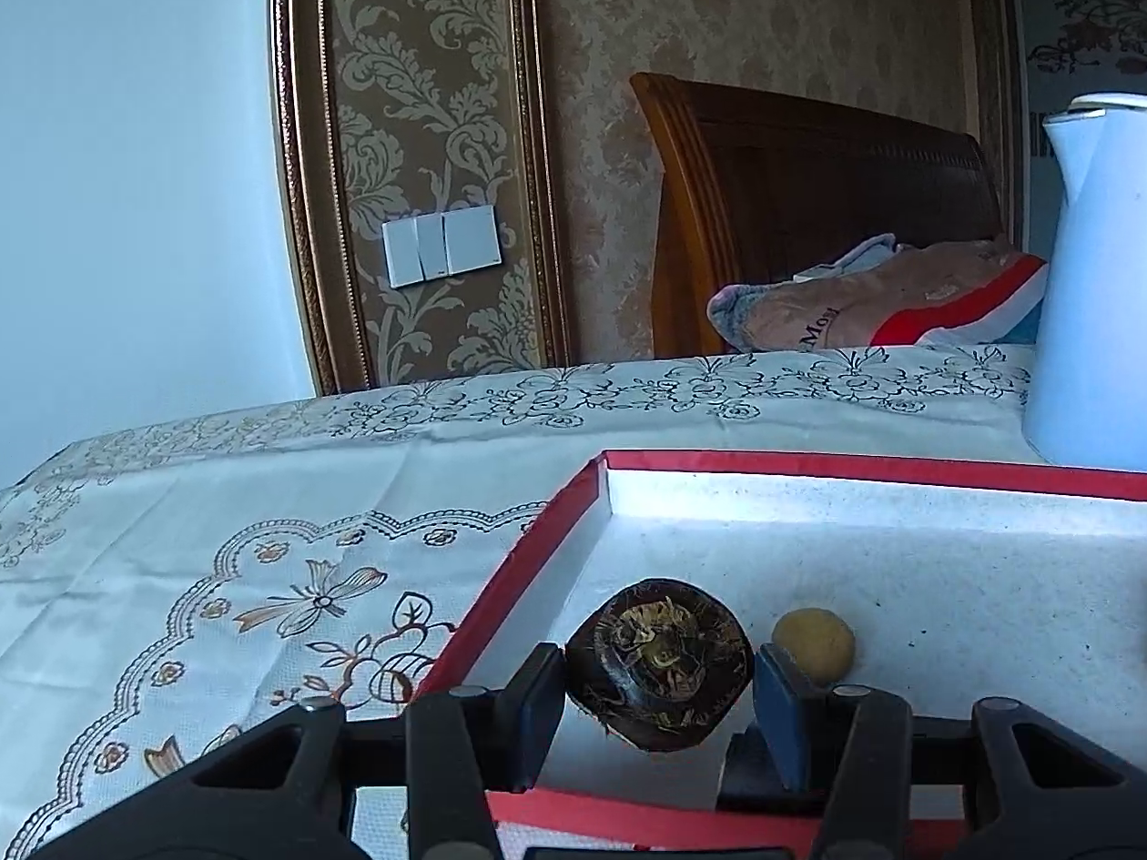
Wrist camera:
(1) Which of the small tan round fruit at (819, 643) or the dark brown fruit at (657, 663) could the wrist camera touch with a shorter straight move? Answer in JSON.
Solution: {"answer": "the dark brown fruit"}
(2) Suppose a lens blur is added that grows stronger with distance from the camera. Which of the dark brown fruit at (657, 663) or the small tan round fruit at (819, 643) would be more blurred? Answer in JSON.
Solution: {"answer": "the small tan round fruit"}
